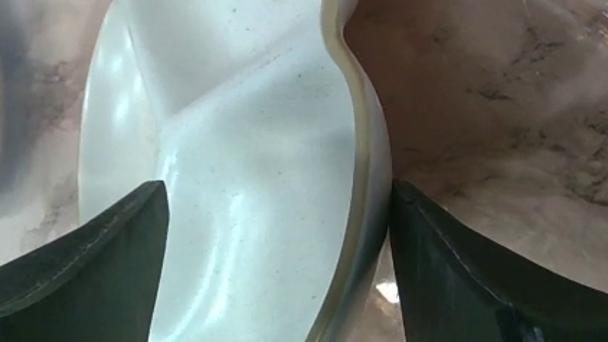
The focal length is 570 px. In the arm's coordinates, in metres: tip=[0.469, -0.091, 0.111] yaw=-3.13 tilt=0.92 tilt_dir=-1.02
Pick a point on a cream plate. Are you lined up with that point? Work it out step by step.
Cream plate: pixel (229, 94)
Spot straight below the gripper: (415, 145)
Offset right in the image ≈ -0.034 m
Offset up in the image ≈ 0.023 m
Image right, in the arm's axes = (cos(yaw), sin(yaw)) = (cos(-3.13), sin(-3.13)) = (-1.000, -0.012)
Image up, in the arm's axes = (-sin(yaw), cos(yaw)) = (0.012, -1.000)
Move = offset right * image right + offset up * image up = -0.034 * (-1.000, -0.012) + 0.023 * (0.012, -1.000) = (0.034, -0.023) m
Goal = tip + move = (0.469, -0.091) + (0.034, -0.023) = (0.503, -0.114) m
Length of the move = sqrt(0.034^2 + (-0.023)^2) = 0.041 m
Lined up (within 0.02 m)? 0.041 >= 0.02, so no
